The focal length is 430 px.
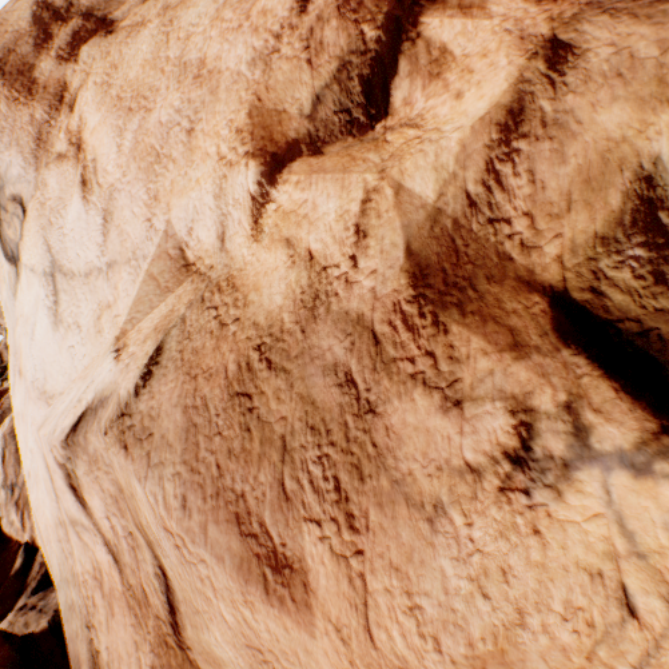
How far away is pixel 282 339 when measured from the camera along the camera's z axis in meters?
2.88

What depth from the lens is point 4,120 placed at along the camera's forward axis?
22.1 feet

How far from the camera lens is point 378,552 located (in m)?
2.31

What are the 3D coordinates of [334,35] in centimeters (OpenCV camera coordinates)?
(1, -234, 325)

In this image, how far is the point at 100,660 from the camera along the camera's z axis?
3.98 metres

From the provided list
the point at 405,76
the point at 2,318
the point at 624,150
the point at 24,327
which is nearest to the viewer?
the point at 624,150

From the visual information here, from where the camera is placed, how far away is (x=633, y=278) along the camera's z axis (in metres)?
2.13

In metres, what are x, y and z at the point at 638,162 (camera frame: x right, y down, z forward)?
(1.57, -0.89, 2.09)

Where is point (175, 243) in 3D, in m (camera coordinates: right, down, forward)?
(-1.50, -0.87, 4.11)

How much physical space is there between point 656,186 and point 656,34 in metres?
0.72

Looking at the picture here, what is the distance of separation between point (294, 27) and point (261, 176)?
1350 mm

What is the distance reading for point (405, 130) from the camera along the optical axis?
2887 mm

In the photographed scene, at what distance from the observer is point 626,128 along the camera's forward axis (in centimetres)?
208

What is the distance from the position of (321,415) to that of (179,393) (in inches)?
45.6

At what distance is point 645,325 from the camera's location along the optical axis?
204 cm

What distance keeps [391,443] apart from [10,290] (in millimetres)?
7799

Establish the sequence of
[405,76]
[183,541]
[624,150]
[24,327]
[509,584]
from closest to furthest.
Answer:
1. [509,584]
2. [624,150]
3. [183,541]
4. [405,76]
5. [24,327]

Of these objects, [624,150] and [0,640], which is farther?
[0,640]

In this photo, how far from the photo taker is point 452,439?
2.22 metres

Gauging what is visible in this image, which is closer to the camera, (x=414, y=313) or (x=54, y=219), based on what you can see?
(x=414, y=313)

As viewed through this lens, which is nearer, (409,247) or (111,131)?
(409,247)

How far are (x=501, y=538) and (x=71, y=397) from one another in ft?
13.6

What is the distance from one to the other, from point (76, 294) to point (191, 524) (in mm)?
3730
